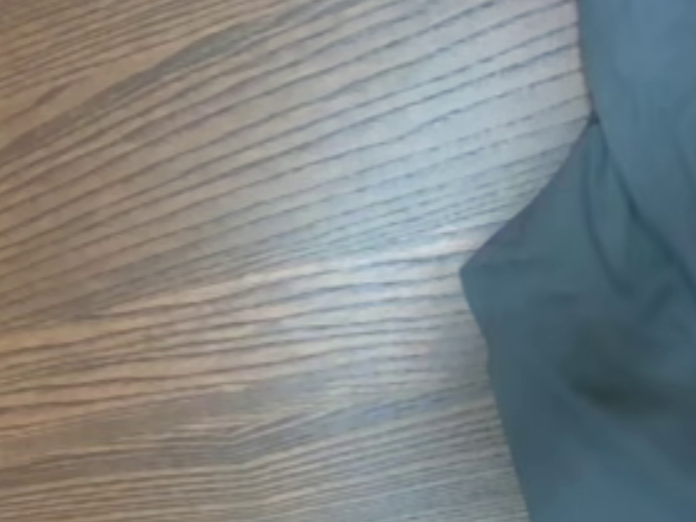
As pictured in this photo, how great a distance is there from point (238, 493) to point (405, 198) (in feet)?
0.562

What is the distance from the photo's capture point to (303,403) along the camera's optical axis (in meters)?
0.400

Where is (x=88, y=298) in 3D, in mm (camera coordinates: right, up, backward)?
(-137, -20, -416)

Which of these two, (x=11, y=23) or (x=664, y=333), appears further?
(x=11, y=23)

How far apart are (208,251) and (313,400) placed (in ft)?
0.298

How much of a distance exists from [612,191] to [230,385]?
200mm

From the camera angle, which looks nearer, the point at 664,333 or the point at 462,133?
the point at 664,333

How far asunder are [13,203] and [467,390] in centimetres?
25.4

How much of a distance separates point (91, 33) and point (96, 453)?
22.0 cm

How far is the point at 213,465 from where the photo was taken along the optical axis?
0.411 m

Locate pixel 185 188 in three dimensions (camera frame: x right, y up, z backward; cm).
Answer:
(-8.2, 3.6, -40.1)

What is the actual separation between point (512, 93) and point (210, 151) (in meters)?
0.144

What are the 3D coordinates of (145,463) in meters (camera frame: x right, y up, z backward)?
(-0.107, -0.107, -0.417)

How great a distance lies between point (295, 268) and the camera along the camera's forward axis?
0.395 m

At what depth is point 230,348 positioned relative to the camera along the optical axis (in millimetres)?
404

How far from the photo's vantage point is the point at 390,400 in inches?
15.43

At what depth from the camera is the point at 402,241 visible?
1.263 ft

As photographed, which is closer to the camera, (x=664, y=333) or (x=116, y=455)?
(x=664, y=333)

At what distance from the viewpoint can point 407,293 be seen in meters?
0.386

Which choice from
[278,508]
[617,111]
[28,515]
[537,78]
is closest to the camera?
[617,111]

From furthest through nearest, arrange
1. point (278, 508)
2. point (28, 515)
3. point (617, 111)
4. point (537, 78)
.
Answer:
point (28, 515) > point (278, 508) > point (537, 78) > point (617, 111)

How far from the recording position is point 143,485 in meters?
0.418

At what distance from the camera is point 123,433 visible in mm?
418
